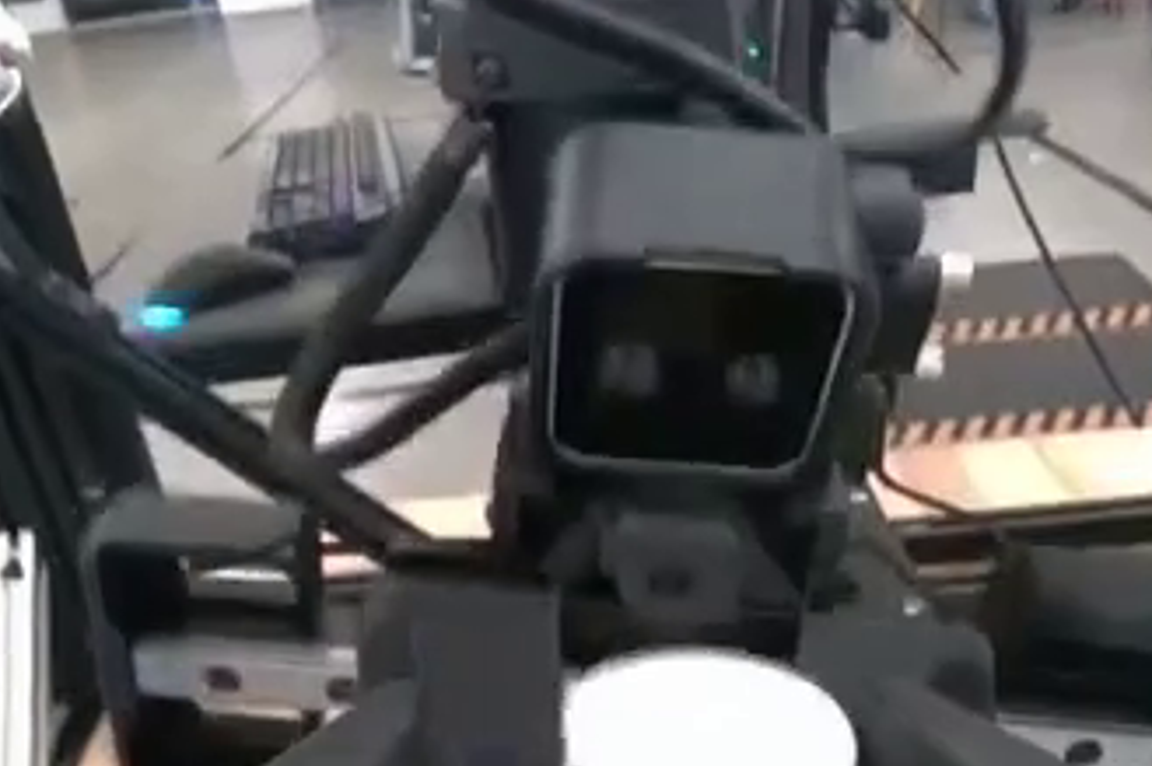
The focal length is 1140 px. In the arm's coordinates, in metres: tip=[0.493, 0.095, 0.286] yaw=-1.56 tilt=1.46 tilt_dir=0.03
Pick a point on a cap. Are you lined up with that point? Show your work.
Cap: at (709, 739)
Where the gripper would land if lowered straight down: (650, 726)
Gap right in the image ≈ 0.005 m
Gap up in the image ≈ -0.007 m
Image right, in the arm's axes = (cos(yaw), sin(yaw)) = (cos(-1.56), sin(-1.56)) = (0.011, -1.000)
Image up, in the arm's axes = (-sin(yaw), cos(yaw)) = (1.000, 0.011)
Move = gap right × image right + gap up × image up = 0.005 × (0.011, -1.000) + (-0.007) × (1.000, 0.011) = (-0.007, -0.005) m
New position = tip + move = (0.493, 0.095) + (-0.007, -0.005) = (0.486, 0.090) m
Distance to move = √((-0.007)² + (-0.005)²) = 0.009 m
Lined up (within 0.02 m)? 0.009 < 0.02, so yes
